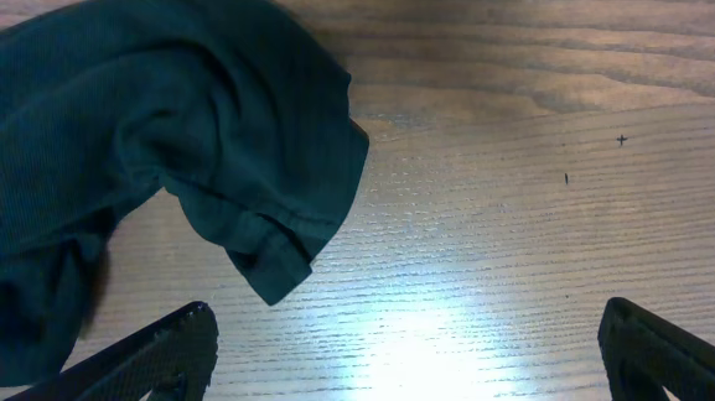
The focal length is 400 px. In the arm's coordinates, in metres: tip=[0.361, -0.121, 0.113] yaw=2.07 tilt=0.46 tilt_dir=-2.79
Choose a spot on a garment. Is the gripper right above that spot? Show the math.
Garment: pixel (175, 90)
Going straight down, the gripper lands at: (381, 241)
Gap right in the image ≈ -0.094 m
Gap up in the image ≈ 0.073 m
Image right, in the arm's axes = (cos(yaw), sin(yaw)) = (cos(2.07), sin(2.07)) = (-0.479, 0.878)
Image up, in the arm's axes = (-sin(yaw), cos(yaw)) = (-0.878, -0.479)
Move = gap right × image right + gap up × image up = -0.094 × (-0.479, 0.878) + 0.073 × (-0.878, -0.479) = (-0.019, -0.117) m
Target = tip + move = (0.361, -0.121) + (-0.019, -0.117) = (0.342, -0.238) m
Length of the move = √((-0.019)² + (-0.117)²) = 0.119 m
Lined up (within 0.02 m)? 0.119 ≥ 0.02, so no
